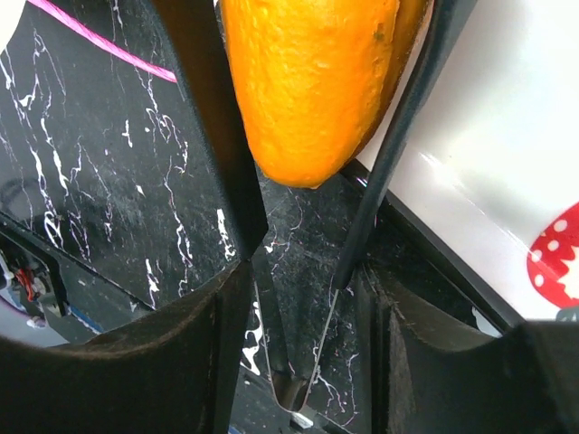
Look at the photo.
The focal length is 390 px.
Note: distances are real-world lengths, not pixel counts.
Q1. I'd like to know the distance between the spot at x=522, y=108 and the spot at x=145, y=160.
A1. Taking depth into account, the spot at x=522, y=108 and the spot at x=145, y=160 are 198 millimeters apart.

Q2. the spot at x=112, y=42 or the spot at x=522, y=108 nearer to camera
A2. Of the spot at x=522, y=108 and the spot at x=112, y=42, the one nearer the lens is the spot at x=522, y=108.

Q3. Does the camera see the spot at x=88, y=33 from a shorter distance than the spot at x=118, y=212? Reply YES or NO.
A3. YES

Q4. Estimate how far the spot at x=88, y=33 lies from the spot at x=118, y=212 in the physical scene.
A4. The spot at x=118, y=212 and the spot at x=88, y=33 are 110 millimeters apart.

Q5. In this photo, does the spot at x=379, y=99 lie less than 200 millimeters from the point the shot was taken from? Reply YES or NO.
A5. YES

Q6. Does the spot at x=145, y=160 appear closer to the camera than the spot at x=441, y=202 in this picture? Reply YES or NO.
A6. NO

